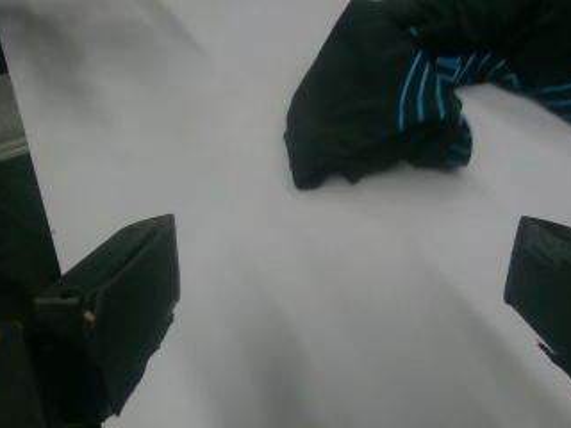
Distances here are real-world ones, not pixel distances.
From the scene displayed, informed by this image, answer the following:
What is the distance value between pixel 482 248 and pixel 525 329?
4.4cm

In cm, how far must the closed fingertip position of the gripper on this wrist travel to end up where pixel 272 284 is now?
8.7

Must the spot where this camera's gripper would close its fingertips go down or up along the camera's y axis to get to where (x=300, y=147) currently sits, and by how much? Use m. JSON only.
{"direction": "up", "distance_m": 0.047}

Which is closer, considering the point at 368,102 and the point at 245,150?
the point at 368,102

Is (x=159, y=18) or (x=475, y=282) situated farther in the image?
(x=159, y=18)

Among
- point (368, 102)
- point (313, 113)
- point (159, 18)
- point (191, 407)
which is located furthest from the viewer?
point (159, 18)

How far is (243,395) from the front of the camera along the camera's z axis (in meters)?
0.16

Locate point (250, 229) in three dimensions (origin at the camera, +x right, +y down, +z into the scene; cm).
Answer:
(-1.9, 0.8, 21.4)

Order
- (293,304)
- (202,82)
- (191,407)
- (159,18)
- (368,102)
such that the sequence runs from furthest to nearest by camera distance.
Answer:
(159,18)
(202,82)
(368,102)
(293,304)
(191,407)

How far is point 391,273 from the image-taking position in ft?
0.63

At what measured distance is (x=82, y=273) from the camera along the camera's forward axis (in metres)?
0.07

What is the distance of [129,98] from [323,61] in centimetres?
14.9

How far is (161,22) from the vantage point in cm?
37.1

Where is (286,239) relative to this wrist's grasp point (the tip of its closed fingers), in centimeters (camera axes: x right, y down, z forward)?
(-1.3, 0.7, 9.6)

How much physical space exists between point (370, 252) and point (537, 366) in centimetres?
8.8

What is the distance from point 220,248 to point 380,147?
0.344ft

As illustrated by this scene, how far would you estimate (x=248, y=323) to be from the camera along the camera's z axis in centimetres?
18.0

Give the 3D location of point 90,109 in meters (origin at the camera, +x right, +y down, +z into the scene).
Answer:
(-0.143, -0.076, 0.289)

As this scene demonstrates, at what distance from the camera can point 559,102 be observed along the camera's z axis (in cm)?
25.2

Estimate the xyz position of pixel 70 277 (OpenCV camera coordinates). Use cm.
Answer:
(-3.7, 1.1, 6.8)

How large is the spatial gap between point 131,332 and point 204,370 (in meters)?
0.11

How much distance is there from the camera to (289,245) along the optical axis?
0.675 ft

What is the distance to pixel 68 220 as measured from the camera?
0.22 metres

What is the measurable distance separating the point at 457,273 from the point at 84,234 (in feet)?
0.65

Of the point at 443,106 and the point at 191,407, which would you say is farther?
the point at 443,106

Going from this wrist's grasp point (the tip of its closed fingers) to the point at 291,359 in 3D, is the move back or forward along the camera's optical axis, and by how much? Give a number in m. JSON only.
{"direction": "forward", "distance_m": 0.057}

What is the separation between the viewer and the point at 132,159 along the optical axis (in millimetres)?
253
